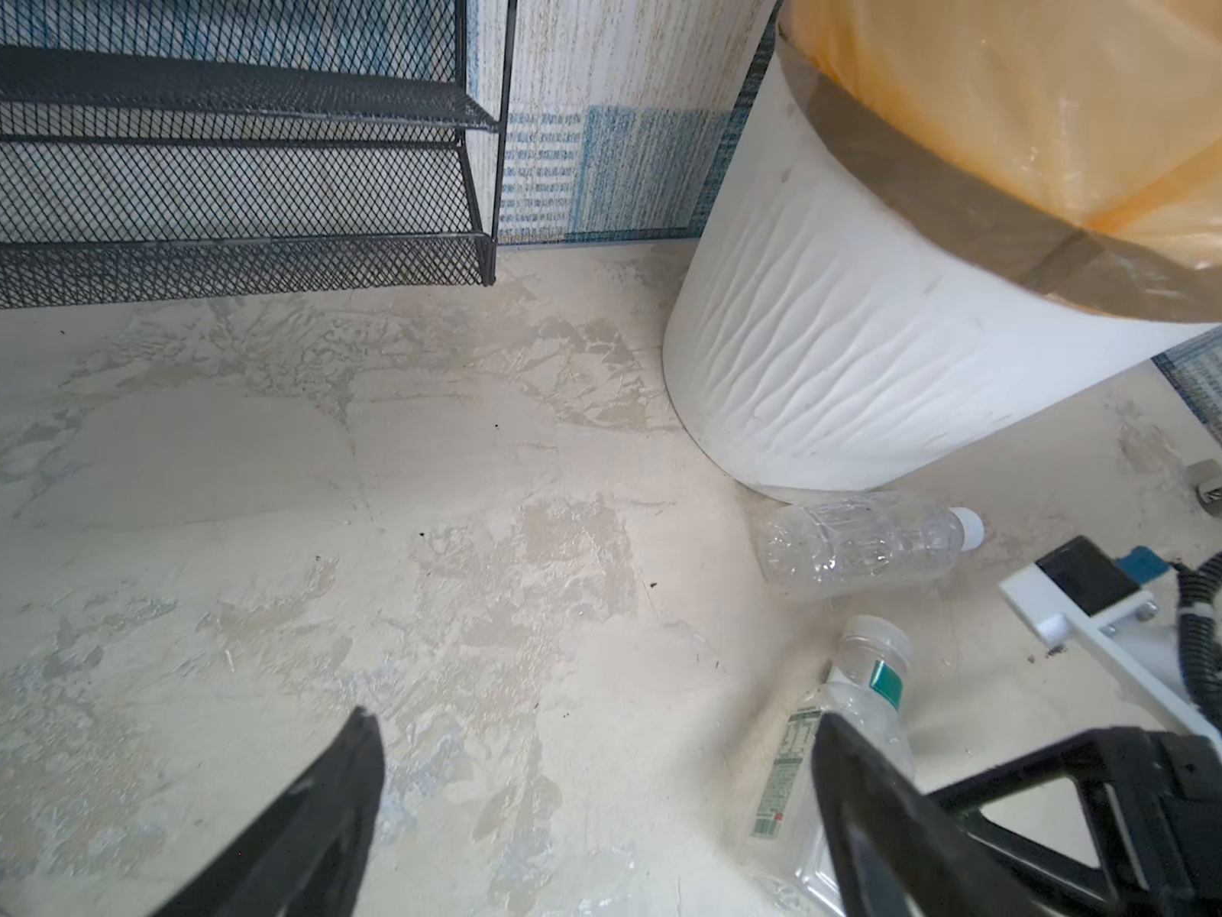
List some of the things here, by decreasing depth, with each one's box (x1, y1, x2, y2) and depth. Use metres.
- clear plastic bottle: [756, 491, 984, 601], 0.326 m
- white trash can: [663, 54, 1213, 501], 0.266 m
- clear plastic bottle: [742, 616, 913, 915], 0.253 m

